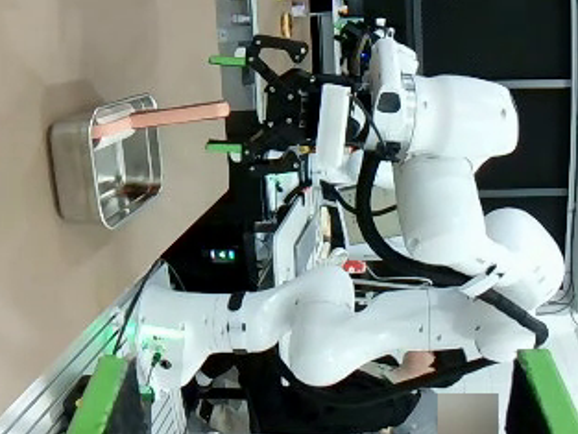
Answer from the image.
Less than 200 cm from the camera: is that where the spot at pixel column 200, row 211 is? yes
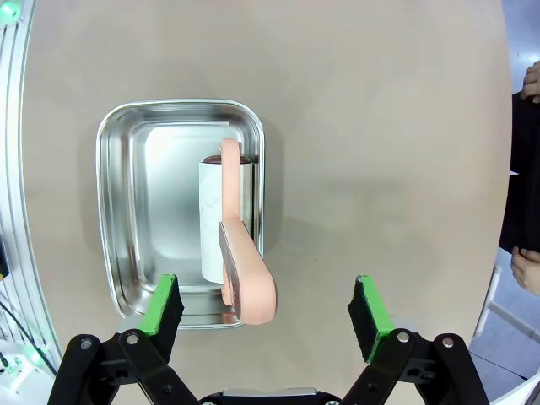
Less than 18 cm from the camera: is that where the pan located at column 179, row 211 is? no
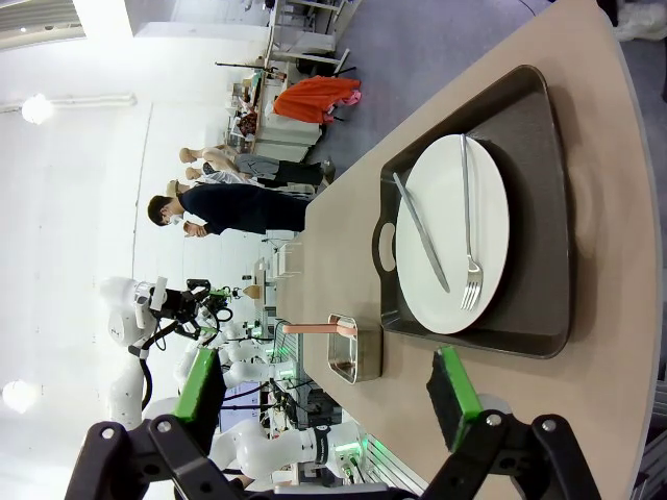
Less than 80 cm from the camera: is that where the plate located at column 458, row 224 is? yes
